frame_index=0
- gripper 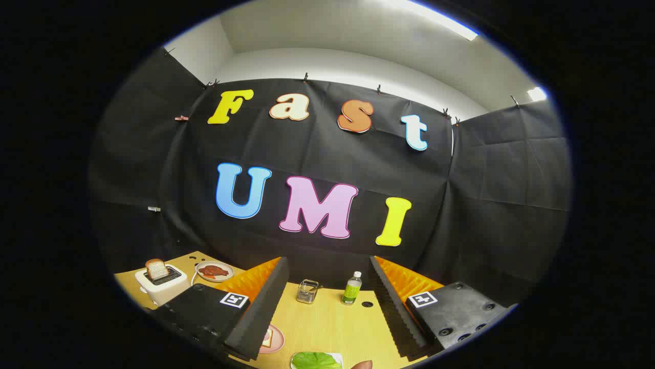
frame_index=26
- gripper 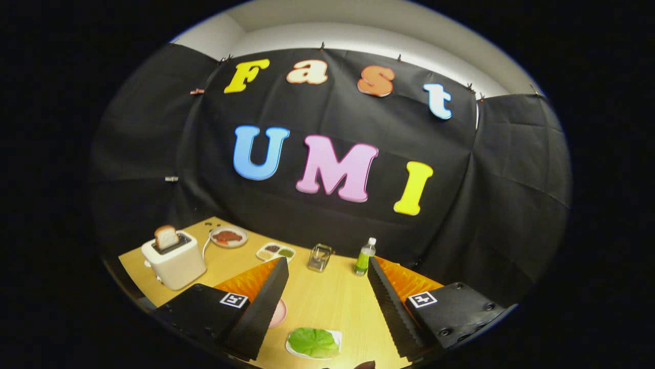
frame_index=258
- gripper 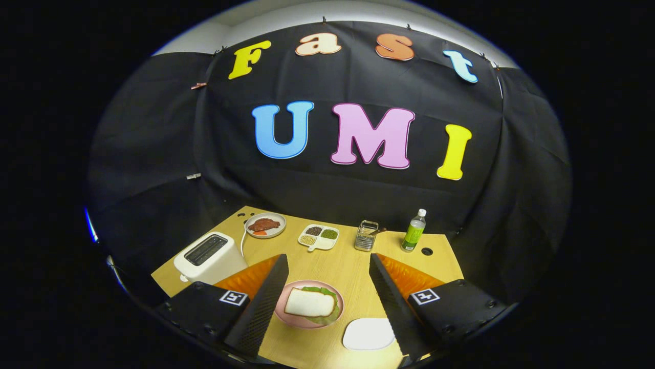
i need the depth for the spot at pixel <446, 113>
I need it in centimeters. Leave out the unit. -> 54.2
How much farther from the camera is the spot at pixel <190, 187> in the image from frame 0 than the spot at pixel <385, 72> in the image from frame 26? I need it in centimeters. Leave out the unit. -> 11.3
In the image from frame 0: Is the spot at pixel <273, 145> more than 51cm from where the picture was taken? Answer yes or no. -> Yes
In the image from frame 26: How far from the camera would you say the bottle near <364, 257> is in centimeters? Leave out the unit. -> 62.0
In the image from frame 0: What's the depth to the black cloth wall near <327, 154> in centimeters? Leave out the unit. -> 84.5
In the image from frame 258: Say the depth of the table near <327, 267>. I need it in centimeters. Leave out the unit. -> 54.4
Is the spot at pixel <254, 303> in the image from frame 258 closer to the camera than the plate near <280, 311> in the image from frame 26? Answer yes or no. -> Yes
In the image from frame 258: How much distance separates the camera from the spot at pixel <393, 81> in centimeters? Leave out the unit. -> 54.0
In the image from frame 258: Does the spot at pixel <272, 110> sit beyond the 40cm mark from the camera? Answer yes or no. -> Yes
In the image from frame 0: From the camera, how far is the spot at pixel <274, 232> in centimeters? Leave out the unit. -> 80.4
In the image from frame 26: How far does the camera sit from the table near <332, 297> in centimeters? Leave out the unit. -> 48.2
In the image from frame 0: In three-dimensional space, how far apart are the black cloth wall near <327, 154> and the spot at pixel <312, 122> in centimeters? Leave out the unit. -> 22.8
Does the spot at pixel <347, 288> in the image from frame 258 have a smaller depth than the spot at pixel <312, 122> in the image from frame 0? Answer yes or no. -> Yes
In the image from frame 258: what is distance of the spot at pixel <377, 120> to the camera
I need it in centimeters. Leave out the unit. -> 63.8
